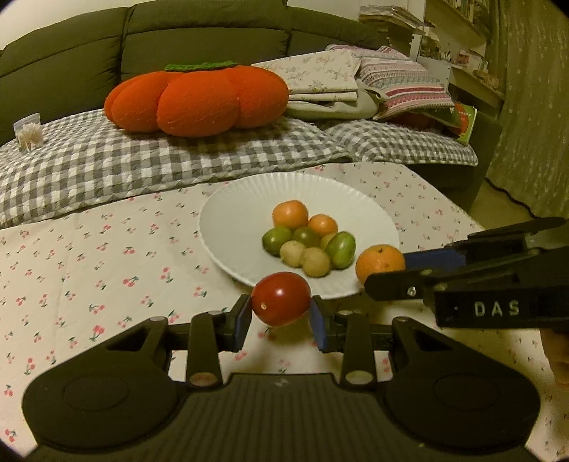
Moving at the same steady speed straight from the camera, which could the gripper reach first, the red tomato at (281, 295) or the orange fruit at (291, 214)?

the red tomato

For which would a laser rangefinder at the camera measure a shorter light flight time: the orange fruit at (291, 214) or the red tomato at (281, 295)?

the red tomato

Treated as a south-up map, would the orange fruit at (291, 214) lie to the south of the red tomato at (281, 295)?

yes

